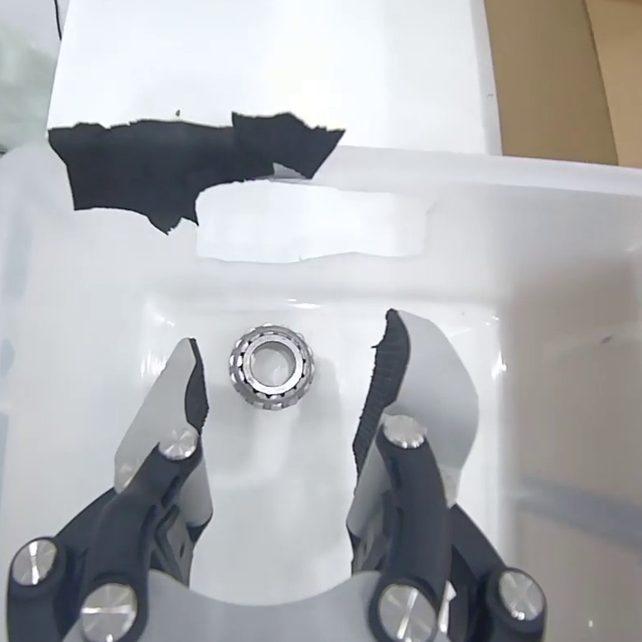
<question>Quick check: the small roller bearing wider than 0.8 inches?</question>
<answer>yep</answer>
